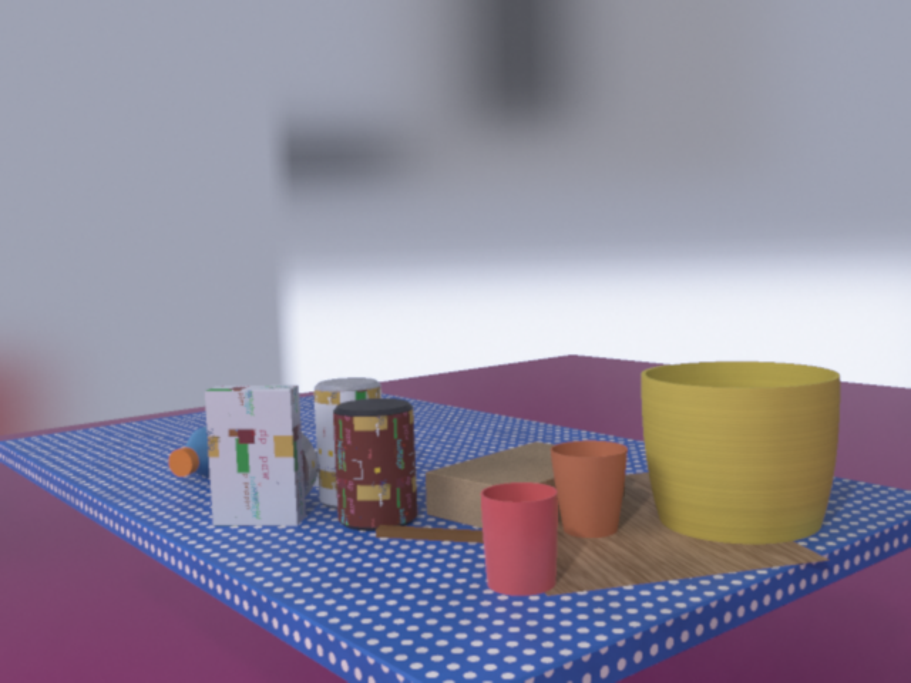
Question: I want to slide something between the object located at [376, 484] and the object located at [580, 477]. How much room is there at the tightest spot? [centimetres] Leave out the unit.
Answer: 13

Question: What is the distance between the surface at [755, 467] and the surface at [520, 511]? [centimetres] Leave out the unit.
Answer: 21

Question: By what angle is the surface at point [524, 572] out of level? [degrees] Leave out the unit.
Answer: 86

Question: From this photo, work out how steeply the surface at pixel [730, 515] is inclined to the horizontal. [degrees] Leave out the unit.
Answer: 79

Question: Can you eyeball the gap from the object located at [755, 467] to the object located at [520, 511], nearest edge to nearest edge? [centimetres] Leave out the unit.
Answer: 14

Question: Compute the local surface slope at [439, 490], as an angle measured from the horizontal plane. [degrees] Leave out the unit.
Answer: 90

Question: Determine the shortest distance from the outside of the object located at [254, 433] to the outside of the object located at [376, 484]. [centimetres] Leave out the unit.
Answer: 4

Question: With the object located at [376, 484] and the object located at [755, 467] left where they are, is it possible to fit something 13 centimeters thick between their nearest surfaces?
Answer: Yes

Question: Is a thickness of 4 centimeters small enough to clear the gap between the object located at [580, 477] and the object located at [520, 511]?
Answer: Yes

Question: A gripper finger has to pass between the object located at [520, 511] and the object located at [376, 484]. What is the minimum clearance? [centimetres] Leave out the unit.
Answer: 15

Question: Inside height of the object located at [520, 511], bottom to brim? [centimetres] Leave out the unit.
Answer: 7

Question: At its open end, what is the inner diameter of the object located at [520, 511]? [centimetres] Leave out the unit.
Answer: 5

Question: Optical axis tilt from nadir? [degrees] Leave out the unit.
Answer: 84

